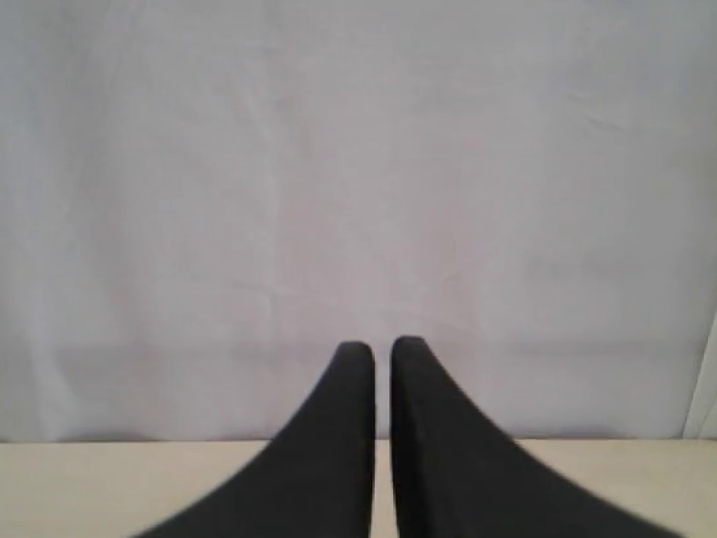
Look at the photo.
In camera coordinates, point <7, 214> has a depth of 681 mm.
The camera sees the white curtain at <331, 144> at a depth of 644 mm.
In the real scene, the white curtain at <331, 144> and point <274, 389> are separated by 293 mm, point to point.
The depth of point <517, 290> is 695 mm.
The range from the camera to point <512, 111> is 627 mm.
